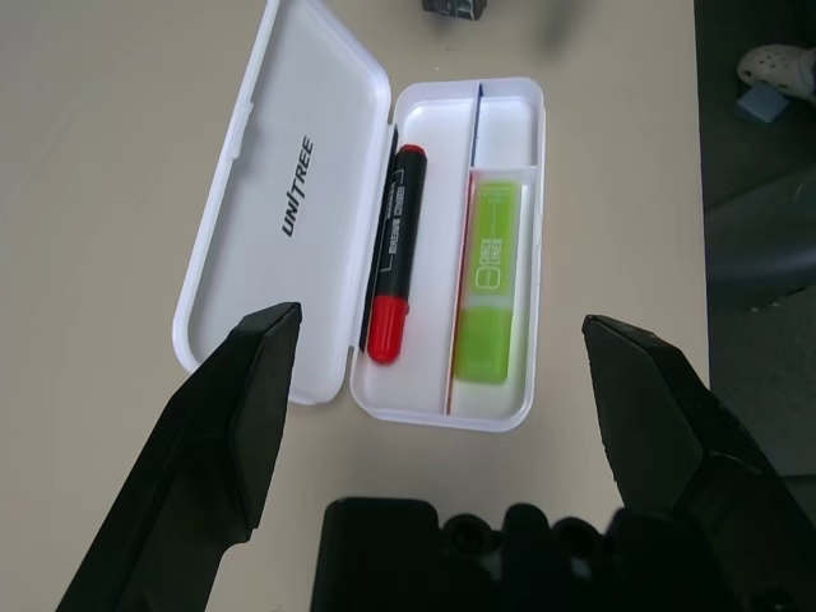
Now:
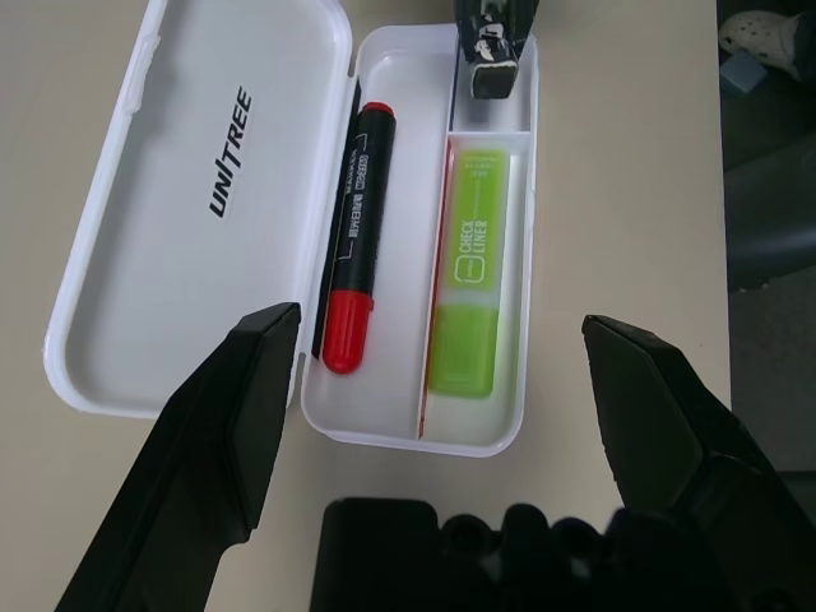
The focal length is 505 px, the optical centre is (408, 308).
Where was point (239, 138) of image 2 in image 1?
[303, 175]
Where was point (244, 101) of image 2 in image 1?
[307, 146]
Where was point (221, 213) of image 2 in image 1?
[290, 233]
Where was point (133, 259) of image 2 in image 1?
[230, 266]
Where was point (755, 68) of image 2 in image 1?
[776, 98]
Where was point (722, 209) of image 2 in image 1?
[700, 227]
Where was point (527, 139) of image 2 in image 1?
[535, 172]
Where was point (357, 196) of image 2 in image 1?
[396, 221]
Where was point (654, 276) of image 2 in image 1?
[643, 282]
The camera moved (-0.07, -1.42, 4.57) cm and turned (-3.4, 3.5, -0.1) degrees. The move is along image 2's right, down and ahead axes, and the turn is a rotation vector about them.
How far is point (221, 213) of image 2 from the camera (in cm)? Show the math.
Same point in image 1: (290, 233)
Lens distortion: small
With the camera's turn undone = (290, 233) rotated by (3.4, -3.5, 0.1) degrees = (256, 200)
Parallax in x = 256 − 221 = 35 px
Pixels from centre = 256 − 408 = -152 px
Depth = (focal length × move right − pixels from centre × move ahead) ÷ parallax = (505 × (-0.07) − (-152) × 4.57) ÷ 35 = (-35.35 − (-694.64)) ÷ 35 = 659.29 ÷ 35 = 18.8 cm
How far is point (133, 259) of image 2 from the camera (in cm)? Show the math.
Same point in image 1: (230, 266)
Lens distortion: small
With the camera's turn undone = (230, 266) rotated by (3.4, -3.5, 0.1) degrees = (193, 234)
Parallax in x = 193 − 133 = 60 px
Pixels from centre = 193 − 408 = -215 px
Depth = (focal length × move right − pixels from centre × move ahead) ÷ parallax = (505 × (-0.07) − (-215) × 4.57) ÷ 60 = (-35.35 − (-982.55)) ÷ 60 = 947.2 ÷ 60 = 15.8 cm
